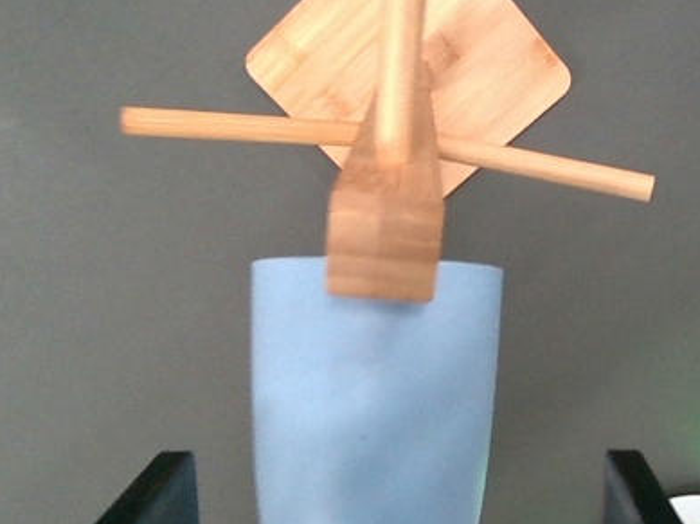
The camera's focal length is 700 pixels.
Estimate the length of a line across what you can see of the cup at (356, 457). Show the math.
True size ≈ 6.6 cm
Endpoints: (254, 457), (486, 457)
Size in the image = 486 - 254 = 232 px
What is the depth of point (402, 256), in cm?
15.1
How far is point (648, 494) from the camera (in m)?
0.128
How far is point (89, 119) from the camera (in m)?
0.473
